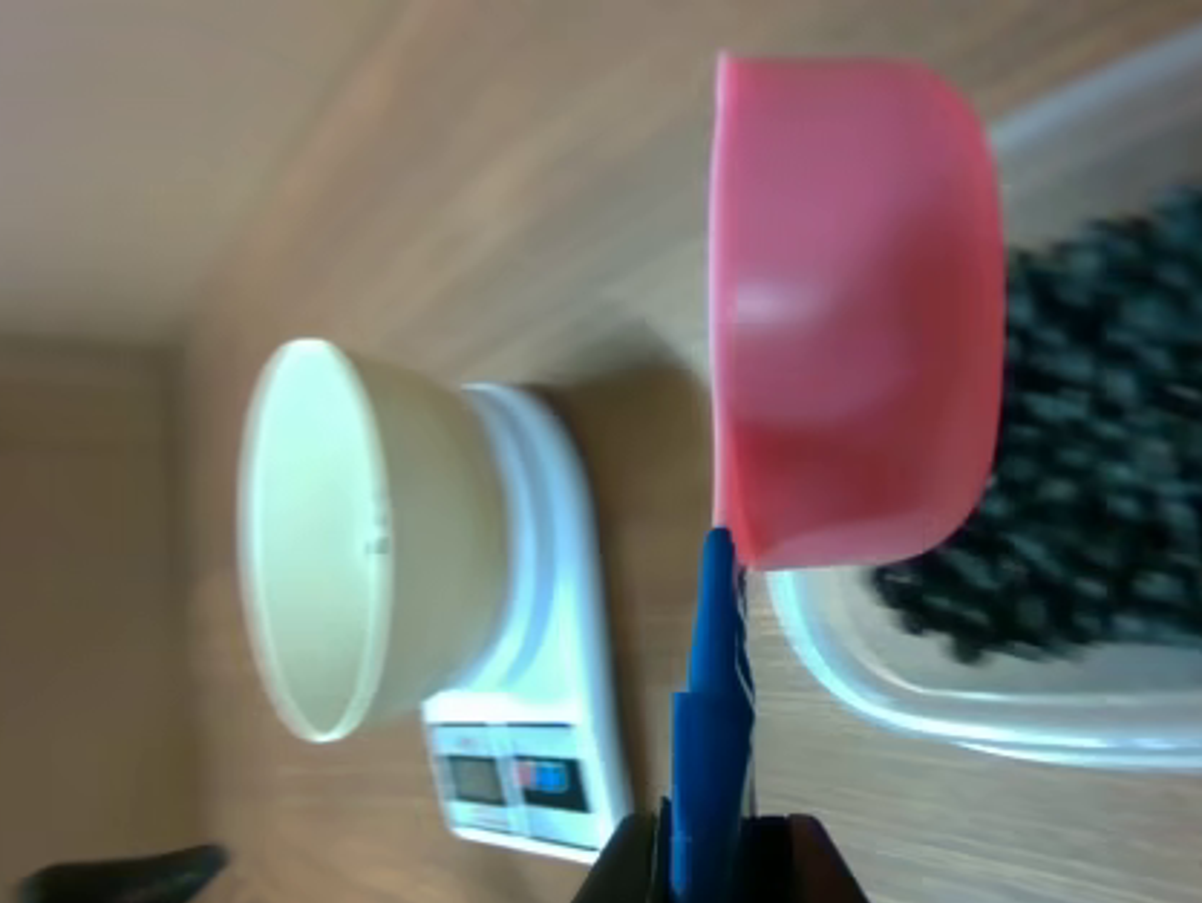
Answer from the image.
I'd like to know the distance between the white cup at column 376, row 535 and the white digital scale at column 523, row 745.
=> approximately 139 mm
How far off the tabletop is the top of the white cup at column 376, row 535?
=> approximately 103 mm
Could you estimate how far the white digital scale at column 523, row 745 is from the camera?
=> approximately 424 mm
